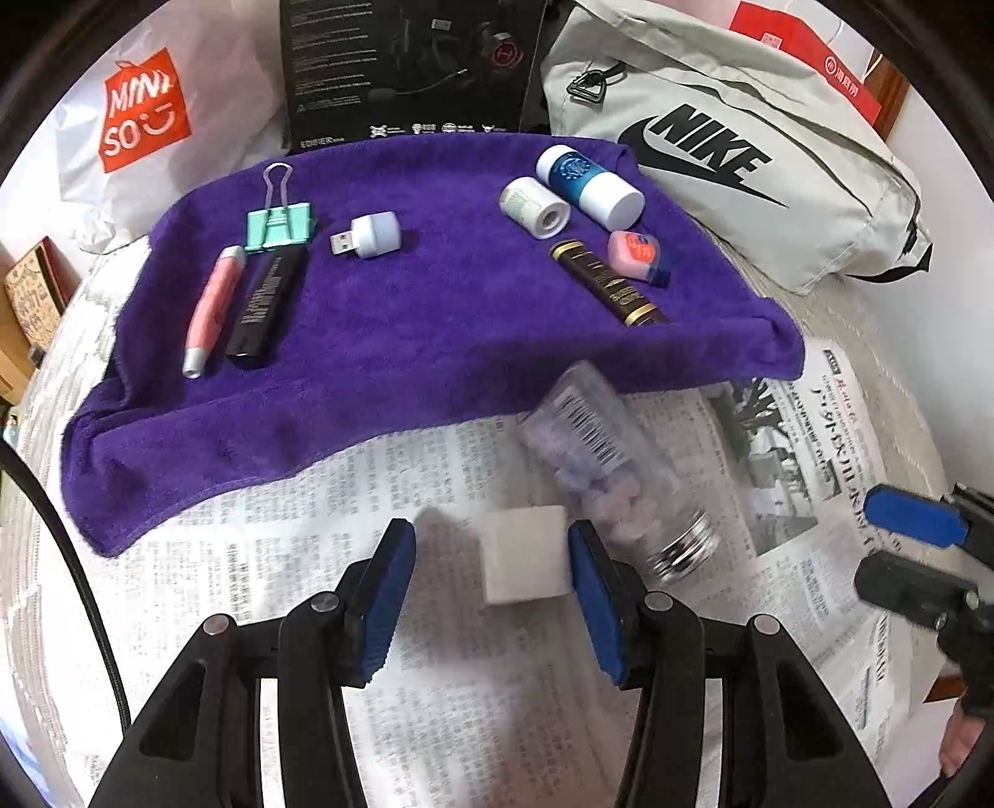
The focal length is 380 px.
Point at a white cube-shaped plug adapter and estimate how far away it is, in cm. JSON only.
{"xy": [527, 555], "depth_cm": 10.7}
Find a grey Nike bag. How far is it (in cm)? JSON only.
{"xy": [746, 156], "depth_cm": 18.3}
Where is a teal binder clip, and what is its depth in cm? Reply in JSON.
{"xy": [280, 224], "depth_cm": 17.6}
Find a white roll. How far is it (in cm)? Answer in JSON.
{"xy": [536, 207], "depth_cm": 18.5}
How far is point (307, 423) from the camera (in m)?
0.118
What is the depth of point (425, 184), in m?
0.223
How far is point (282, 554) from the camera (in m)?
0.120
